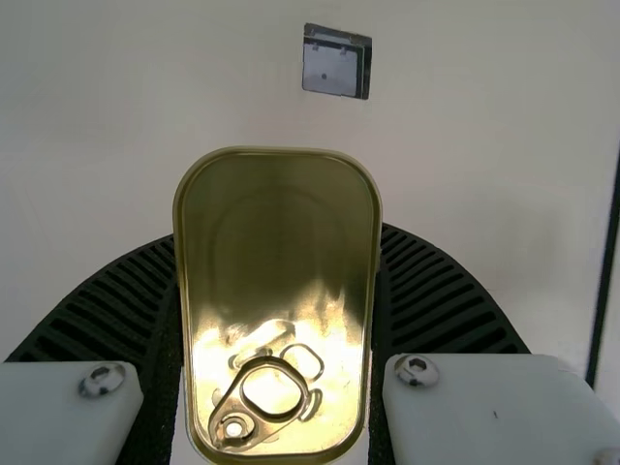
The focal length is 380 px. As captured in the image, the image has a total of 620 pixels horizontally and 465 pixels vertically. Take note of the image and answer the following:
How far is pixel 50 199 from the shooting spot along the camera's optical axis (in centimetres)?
23.9

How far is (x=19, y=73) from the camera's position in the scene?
224 millimetres

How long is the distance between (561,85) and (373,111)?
0.234 m

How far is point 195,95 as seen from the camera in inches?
10.36

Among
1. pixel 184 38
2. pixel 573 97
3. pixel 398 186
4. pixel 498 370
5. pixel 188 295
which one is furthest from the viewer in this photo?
pixel 573 97

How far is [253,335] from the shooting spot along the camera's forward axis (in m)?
0.104

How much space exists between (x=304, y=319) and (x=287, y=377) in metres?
0.017

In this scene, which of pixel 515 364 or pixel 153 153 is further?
pixel 153 153

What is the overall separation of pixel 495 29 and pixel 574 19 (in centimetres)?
11.2

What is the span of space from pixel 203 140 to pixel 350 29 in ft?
0.484

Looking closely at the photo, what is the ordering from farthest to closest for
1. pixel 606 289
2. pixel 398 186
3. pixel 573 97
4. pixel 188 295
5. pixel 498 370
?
pixel 606 289, pixel 573 97, pixel 398 186, pixel 188 295, pixel 498 370

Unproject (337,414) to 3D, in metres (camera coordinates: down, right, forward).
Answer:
(0.054, 0.008, 0.108)

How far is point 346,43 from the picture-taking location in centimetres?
30.1

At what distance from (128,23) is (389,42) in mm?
199

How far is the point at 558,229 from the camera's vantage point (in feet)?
1.399

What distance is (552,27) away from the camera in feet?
1.253

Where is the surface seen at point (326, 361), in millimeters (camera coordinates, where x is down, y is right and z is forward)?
(38, 5, 107)

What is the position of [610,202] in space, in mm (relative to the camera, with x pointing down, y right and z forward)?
(-28, 366, 455)

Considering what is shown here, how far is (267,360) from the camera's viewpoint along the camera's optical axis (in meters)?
0.104

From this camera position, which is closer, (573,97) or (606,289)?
(573,97)

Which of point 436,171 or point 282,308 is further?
point 436,171

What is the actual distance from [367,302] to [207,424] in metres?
0.056

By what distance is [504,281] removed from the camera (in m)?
0.405
